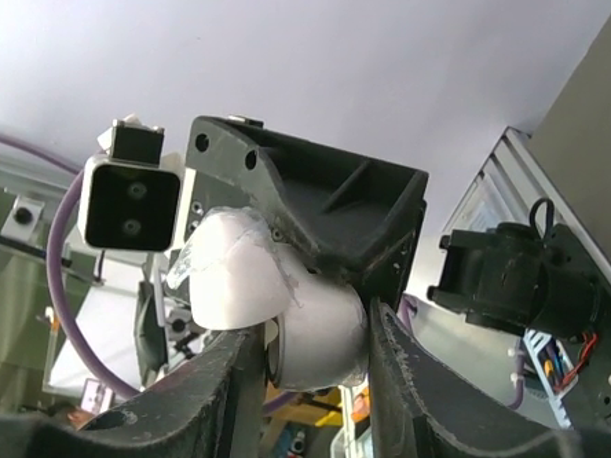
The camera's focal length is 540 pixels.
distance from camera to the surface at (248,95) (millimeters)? 685 mm
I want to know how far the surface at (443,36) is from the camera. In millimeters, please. 641 mm
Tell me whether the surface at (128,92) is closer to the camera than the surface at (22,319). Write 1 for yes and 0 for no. 1
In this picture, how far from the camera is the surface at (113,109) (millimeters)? 694 mm
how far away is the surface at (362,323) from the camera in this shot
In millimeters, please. 140 mm
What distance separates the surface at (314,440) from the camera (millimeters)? 3438 mm
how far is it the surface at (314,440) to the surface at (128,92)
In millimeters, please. 3166 mm
